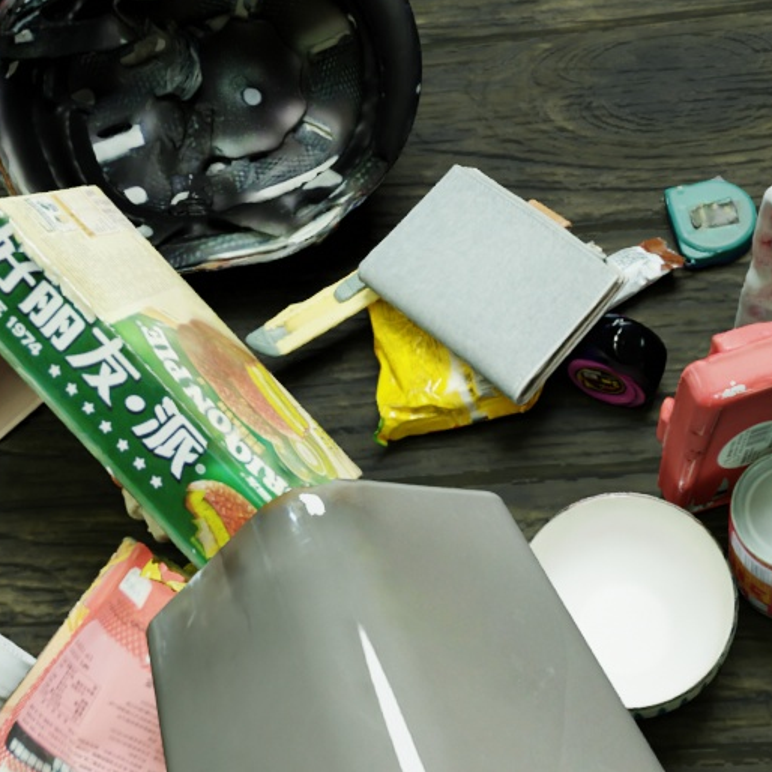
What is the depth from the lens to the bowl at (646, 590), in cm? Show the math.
Edge pixels: (578, 500), (695, 696)
Physical span across the line of sight ≈ 12.1 cm
Apparent span = sqrt((695 - 578)^2 + (696 - 500)^2) = 228 px
Focal length ≈ 1380 px
Distance from the camera = focal length * physical span / apparent span = 1380 * 12.1 / 228 = 73.2 cm
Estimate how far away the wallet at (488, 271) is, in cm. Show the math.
Edge pixels: (406, 214), (576, 346)
Physical span across the line of sight ≈ 12.7 cm
Apparent span = sqrt((576 - 406)^2 + (346 - 214)^2) = 215 px
Distance from the camera = focal length * physical span / apparent span = 1380 * 12.7 / 215 = 81.5 cm
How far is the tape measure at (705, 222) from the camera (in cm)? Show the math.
Edge pixels: (672, 229), (756, 210)
Physical span across the line of sight ≈ 5.4 cm
Apparent span = sqrt((756 - 672)^2 + (229 - 210)^2) = 86 px
Distance from the camera = focal length * physical span / apparent span = 1380 * 5.4 / 86 = 86.7 cm
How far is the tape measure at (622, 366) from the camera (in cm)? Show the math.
Edge pixels: (580, 342), (657, 392)
Physical span across the line of sight ≈ 5.4 cm
Apparent span = sqrt((657 - 580)^2 + (392 - 342)^2) = 92 px
Distance from the camera = focal length * physical span / apparent span = 1380 * 5.4 / 92 = 81.0 cm
